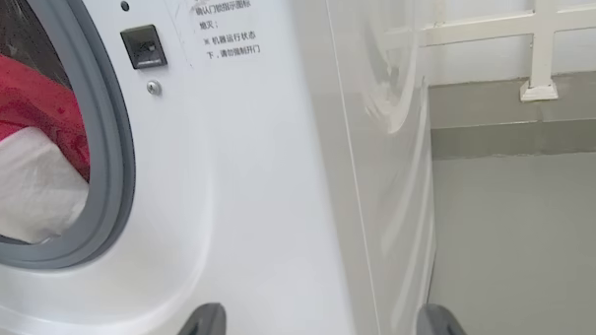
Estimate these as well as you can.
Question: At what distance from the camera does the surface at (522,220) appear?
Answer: 73.5 centimetres

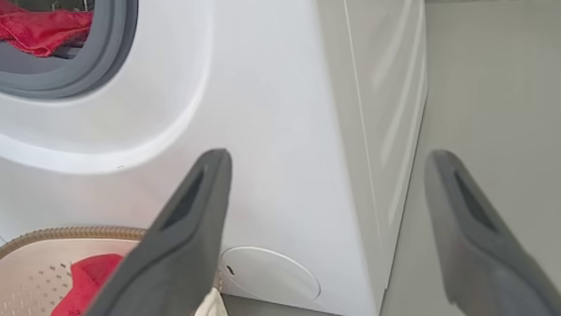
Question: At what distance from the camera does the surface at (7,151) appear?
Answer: 49.0 centimetres

